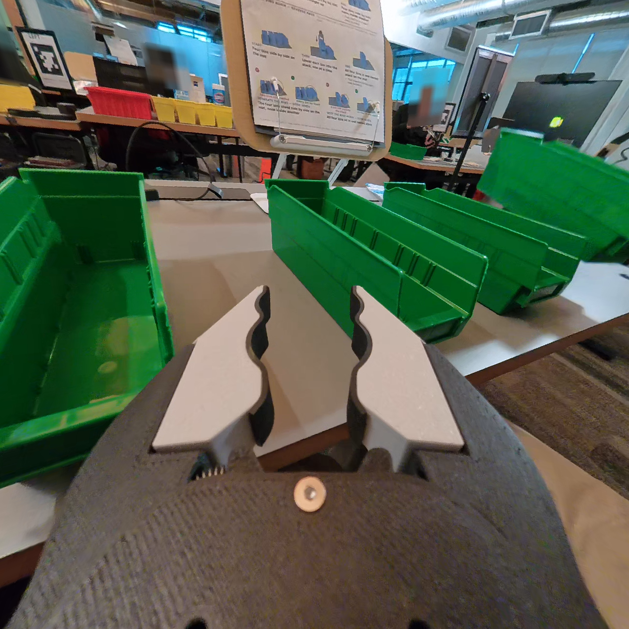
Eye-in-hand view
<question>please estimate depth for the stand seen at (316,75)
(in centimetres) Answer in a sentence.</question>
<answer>The stand seen at (316,75) lies at roughly 48.2 cm from the camera.</answer>
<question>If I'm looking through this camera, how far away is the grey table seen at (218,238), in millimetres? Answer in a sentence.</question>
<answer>The grey table seen at (218,238) is at a depth of 438 mm.</answer>
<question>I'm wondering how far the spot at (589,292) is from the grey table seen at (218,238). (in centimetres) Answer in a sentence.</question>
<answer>The distance separating the grey table seen at (218,238) and the spot at (589,292) is roughly 63.4 cm.</answer>
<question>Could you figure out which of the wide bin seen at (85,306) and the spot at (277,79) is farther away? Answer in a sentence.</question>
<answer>Looking at the wide bin seen at (85,306) and the spot at (277,79), the one further back is the spot at (277,79).</answer>
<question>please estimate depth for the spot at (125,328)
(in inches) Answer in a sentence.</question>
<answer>The camera sees the spot at (125,328) at a depth of 9.8 in.</answer>
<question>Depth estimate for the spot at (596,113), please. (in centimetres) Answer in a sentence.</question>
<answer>The depth of the spot at (596,113) is 424.7 cm.</answer>
